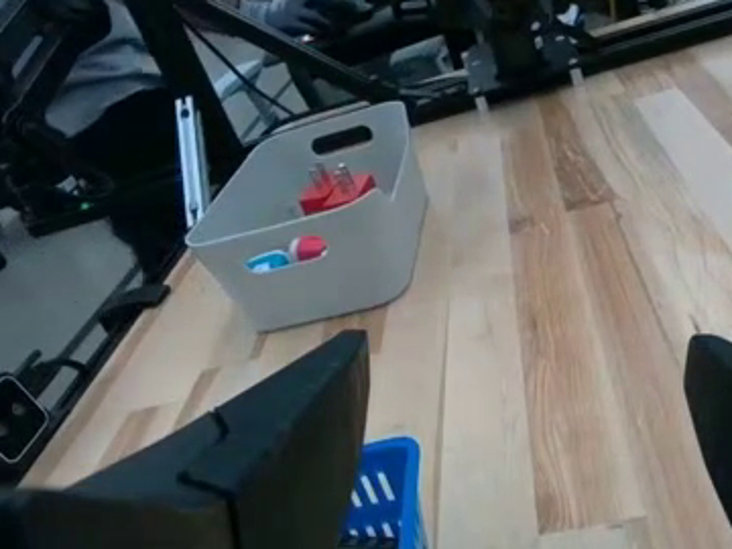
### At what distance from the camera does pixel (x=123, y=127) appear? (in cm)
94.8 cm

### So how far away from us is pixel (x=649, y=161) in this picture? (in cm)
48.8 cm

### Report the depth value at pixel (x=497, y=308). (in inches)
16.1 in

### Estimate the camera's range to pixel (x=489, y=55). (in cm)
77.3 cm

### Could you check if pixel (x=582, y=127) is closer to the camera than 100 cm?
yes

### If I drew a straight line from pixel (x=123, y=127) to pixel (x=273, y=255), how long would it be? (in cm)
59.9 cm

